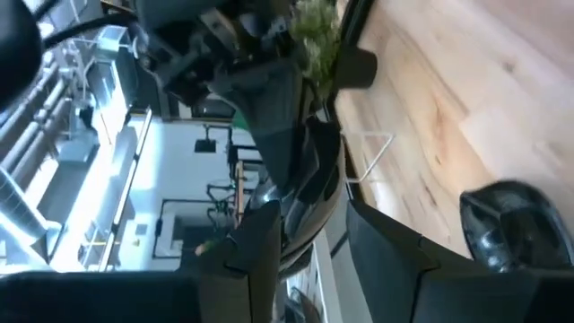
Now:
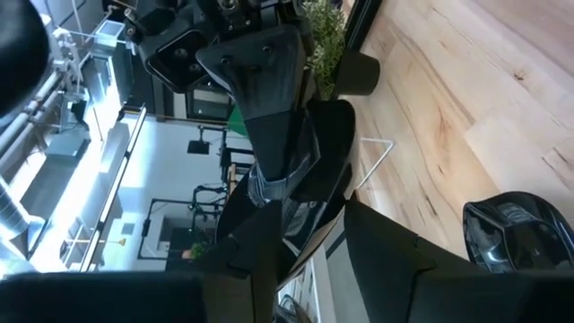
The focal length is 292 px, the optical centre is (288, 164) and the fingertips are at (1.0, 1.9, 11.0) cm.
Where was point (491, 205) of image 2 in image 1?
[486, 194]
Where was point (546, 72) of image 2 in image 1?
[534, 63]
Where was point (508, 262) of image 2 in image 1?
[505, 247]
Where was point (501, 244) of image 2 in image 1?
[497, 230]
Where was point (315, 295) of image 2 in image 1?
[320, 288]
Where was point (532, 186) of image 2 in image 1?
[523, 173]
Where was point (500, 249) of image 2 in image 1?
[495, 235]
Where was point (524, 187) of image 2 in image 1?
[516, 175]
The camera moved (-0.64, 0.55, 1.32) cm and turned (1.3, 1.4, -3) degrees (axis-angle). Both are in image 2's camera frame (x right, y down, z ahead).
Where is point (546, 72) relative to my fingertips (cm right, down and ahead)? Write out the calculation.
In image 1: (534, 63)
Lens distortion: small
Without the rotation = (534, 63) rotated by (-1.3, -1.4, 3) degrees = (525, 85)
Disparity in x = 525 - 546 = -21 px
Pixels from centre = 525 - 288 = 237 px
Depth = (focal length × move right - pixels from centre × move ahead) / disparity = (292 × (-0.64) - 237 × 1.32) / (-21) = (-186.88 - 312.84) / (-21) = -499.72 / (-21) = 23.8 cm
Right of the camera ≈ 21.3 cm
Down from the camera ≈ -7.6 cm
From the fingertips = (right, down, depth) - fingertips = (21.3, -7.6, 23.8) - (1.0, 1.9, 11.0) = (20.3, -9.5, 12.8) cm
Between the fingers? no
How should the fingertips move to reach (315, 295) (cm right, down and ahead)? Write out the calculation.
In image 1: (320, 288)
Lens distortion: small
Without the rotation = (320, 288) rotated by (-1.3, -1.4, 3) degrees = (306, 297)
Disparity in x = 306 - 315 = -9 px, too small to triangulate
Estimated depth ≈ 26.1 cm
Right of the camera = (x - centre x) × depth / focal length = (315 - 288) × 26.1 / 292 = 2.4 cm
Down from the camera = (y - centre y) × depth / focal length = (295 - 164) × 26.1 / 292 = 11.7 cm
From the fingertips = (right, down, depth) - fingertips = (2.4, 11.7, 26.1) - (1.0, 1.9, 11.0) = (1.4, 9.8, 15.1) cm
Between the fingers? no
